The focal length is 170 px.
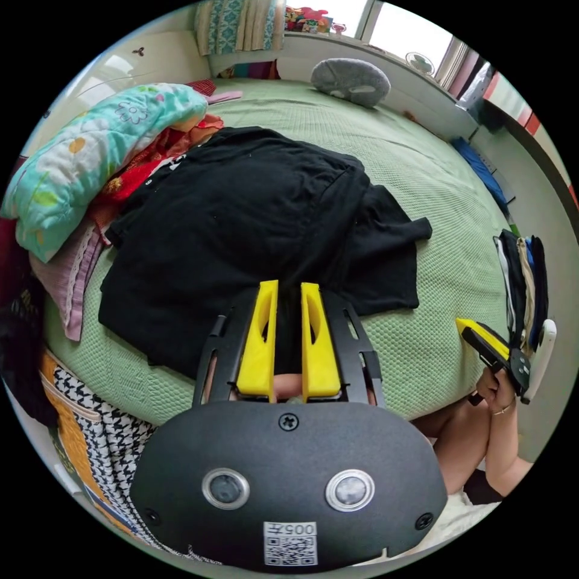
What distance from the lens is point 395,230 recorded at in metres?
0.219

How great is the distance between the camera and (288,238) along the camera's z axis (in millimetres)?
189

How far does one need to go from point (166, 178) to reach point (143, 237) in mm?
113

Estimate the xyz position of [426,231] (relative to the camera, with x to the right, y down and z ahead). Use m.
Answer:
(0.240, -0.109, 0.234)

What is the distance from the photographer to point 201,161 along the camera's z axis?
0.219 m

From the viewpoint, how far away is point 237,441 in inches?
1.56

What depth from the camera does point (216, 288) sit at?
179mm

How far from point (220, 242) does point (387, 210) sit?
0.814ft

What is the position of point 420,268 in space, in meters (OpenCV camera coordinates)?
(0.210, -0.040, 0.227)

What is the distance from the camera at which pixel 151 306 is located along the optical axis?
164mm

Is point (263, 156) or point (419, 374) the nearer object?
point (419, 374)

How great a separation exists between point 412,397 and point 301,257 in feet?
0.840

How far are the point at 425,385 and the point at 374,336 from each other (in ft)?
0.432

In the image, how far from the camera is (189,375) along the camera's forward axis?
0.159 m

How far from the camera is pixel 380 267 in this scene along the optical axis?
20.8 centimetres

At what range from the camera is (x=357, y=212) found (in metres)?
0.201

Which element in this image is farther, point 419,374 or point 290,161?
point 290,161

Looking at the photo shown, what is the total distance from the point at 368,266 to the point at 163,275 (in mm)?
258

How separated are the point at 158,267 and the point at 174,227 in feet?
0.188

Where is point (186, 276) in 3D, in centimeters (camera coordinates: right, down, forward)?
(-12.2, -1.9, 17.5)
